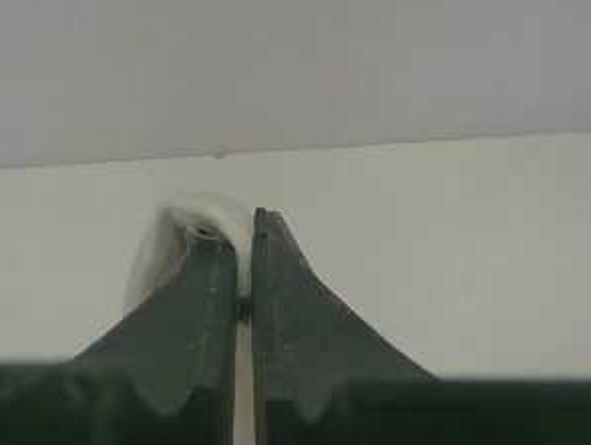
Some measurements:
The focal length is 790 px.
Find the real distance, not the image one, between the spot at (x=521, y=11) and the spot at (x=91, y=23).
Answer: 29.2 centimeters
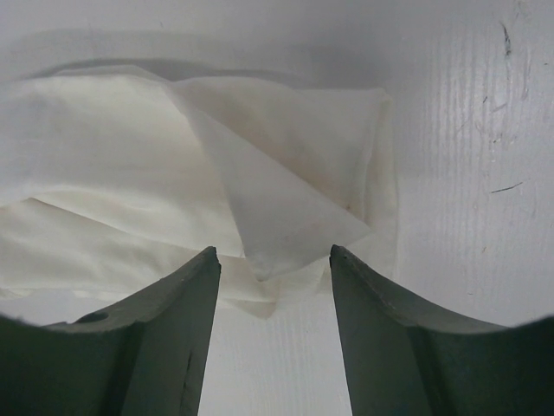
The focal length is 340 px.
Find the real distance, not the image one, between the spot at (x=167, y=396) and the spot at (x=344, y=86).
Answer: 15.2 centimeters
